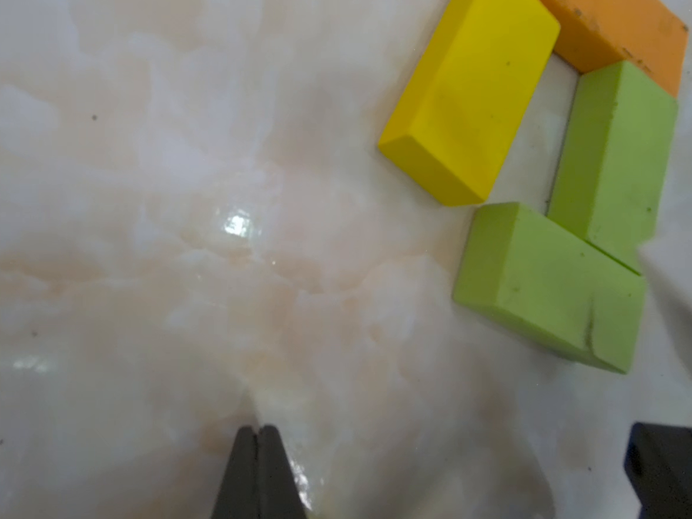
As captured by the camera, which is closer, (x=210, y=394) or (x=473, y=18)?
(x=210, y=394)

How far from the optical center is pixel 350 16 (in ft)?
0.360

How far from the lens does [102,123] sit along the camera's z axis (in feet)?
0.253

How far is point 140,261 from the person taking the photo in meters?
0.083

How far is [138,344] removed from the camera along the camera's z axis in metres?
0.084

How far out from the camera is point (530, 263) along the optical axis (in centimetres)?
12.5

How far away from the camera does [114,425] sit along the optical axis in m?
0.082

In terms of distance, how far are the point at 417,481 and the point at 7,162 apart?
0.429ft

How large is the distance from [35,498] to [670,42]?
8.91 inches

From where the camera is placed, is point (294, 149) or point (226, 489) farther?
point (294, 149)

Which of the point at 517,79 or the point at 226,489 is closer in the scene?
the point at 226,489

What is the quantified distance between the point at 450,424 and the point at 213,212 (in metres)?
0.092

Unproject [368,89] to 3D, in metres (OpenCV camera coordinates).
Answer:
(0.005, -0.045, 0.113)

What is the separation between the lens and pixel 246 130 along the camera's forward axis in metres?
0.095

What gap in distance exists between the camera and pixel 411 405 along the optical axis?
0.405 ft

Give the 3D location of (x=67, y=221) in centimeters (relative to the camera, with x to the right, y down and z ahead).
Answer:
(-6.0, -0.7, 7.5)

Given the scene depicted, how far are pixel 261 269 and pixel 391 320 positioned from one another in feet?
0.136

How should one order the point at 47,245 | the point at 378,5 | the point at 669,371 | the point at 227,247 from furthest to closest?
the point at 669,371 → the point at 378,5 → the point at 227,247 → the point at 47,245

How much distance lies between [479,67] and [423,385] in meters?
0.085

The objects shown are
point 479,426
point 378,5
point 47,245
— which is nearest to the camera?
point 47,245

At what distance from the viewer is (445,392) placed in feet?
0.426

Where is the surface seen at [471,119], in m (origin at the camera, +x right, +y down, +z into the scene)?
(0.032, -0.035, 0.112)
